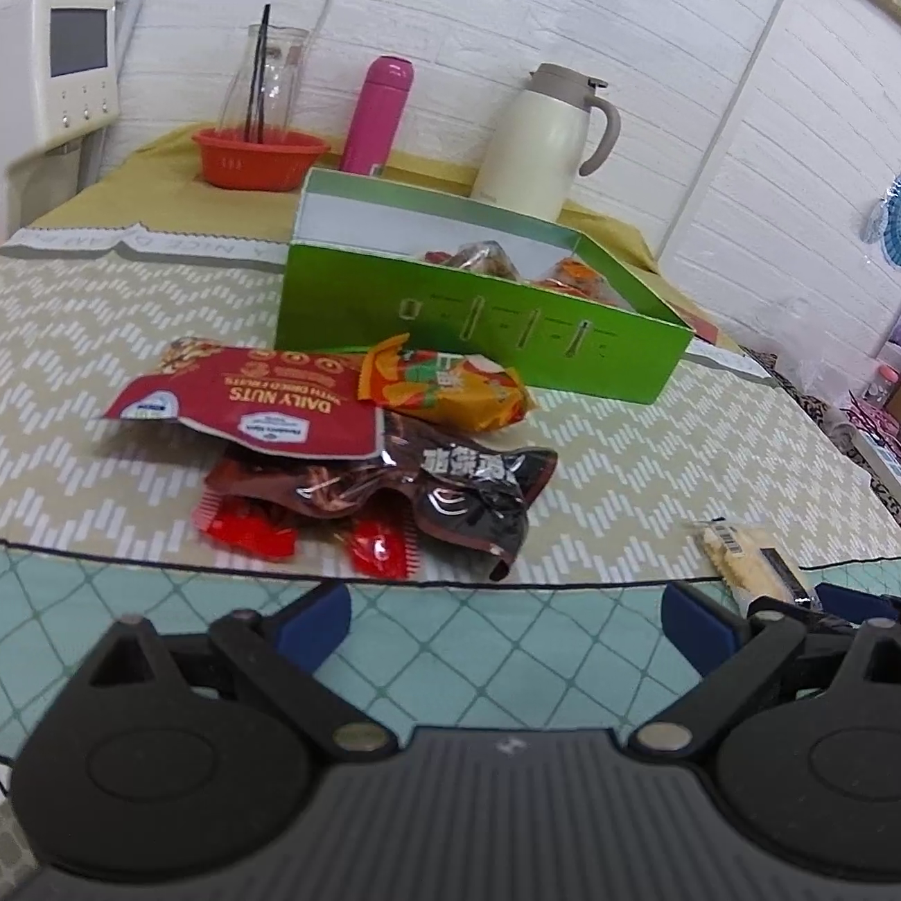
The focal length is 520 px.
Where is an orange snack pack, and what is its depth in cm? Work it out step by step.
Pixel: (458, 392)
Edges: (364, 361), (528, 410)
Apparent span = sqrt((528 - 364)^2 + (410 - 361)^2) = 171 px
Physical span: about 9.1 cm
Distance from the camera = focal length * physical span / apparent span = 520 * 9.1 / 171 = 27.7 cm
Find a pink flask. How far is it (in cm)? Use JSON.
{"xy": [381, 101], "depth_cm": 52.7}
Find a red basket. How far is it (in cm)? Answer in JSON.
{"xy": [235, 163], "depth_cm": 45.6}
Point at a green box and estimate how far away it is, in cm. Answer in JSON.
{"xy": [358, 283], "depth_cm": 25.7}
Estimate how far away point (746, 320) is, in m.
1.040
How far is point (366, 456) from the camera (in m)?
0.200
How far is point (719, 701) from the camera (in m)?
0.066
